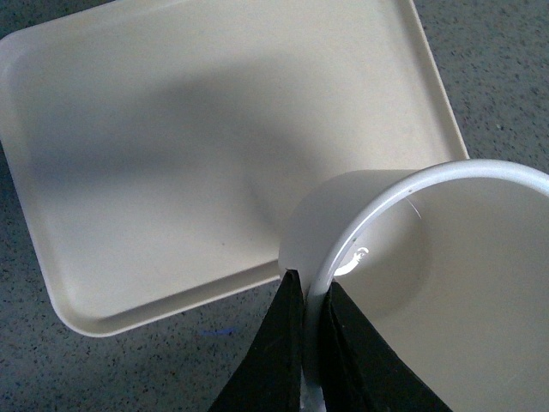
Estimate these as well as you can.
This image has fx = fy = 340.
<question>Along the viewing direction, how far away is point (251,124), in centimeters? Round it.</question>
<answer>23 cm or so.</answer>
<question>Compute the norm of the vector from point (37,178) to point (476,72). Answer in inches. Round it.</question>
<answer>My estimate is 12 in.</answer>
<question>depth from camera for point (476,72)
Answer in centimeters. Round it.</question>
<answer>24 cm from the camera.</answer>
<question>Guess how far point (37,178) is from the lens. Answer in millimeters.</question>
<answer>Around 222 mm.</answer>
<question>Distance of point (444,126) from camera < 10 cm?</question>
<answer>no</answer>
